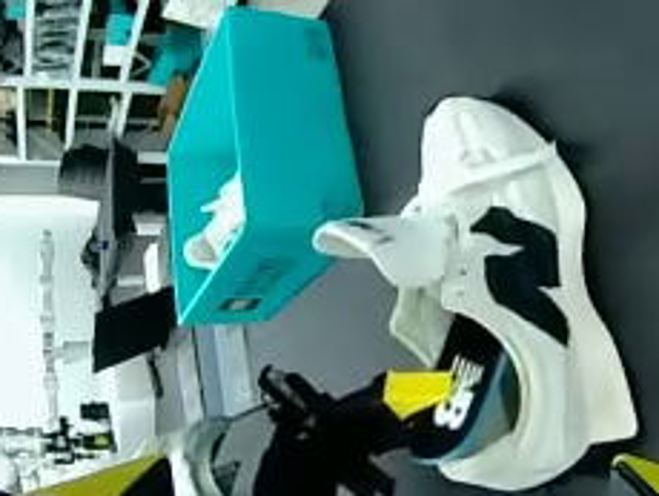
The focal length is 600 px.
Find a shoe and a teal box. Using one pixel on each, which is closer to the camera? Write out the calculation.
Shoe: pixel (479, 256), depth: about 37.3 cm
Teal box: pixel (265, 113), depth: about 64.1 cm
Comparison: 37.3 < 64.1
Closer to the camera: shoe
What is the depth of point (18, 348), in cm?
405.5
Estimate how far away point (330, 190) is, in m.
0.647
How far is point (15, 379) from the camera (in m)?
3.971
